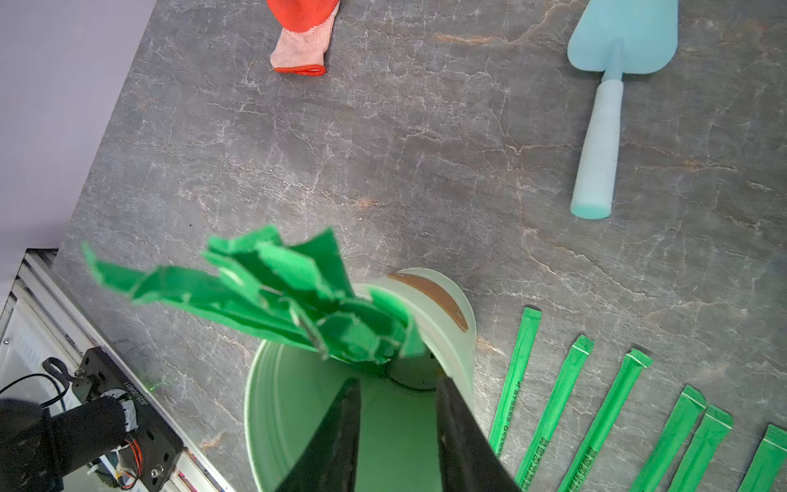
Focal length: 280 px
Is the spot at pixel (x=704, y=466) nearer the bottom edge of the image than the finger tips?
Yes.

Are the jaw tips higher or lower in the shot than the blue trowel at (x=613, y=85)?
The jaw tips are lower in the shot.

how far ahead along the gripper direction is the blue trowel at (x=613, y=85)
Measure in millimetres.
Around 183 mm to go.

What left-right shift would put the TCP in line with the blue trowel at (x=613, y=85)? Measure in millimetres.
I'd say 169 mm to the right.

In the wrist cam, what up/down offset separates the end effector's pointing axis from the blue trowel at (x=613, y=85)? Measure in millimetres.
Move 92 mm up.

